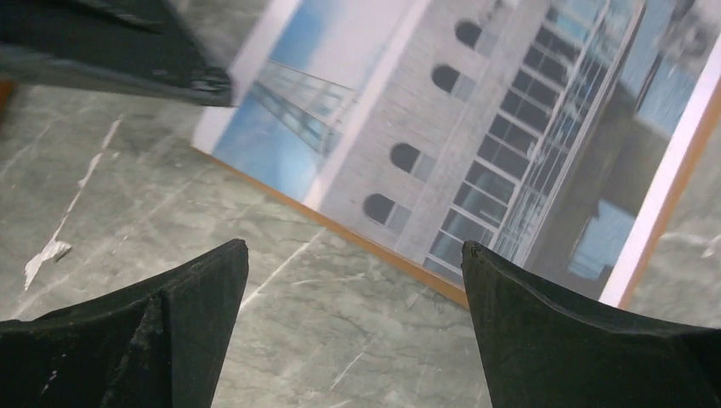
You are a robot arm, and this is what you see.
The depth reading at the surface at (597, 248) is 26 cm.
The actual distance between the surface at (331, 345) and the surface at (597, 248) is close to 19 cm.
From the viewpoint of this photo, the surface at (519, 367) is 9 cm away.
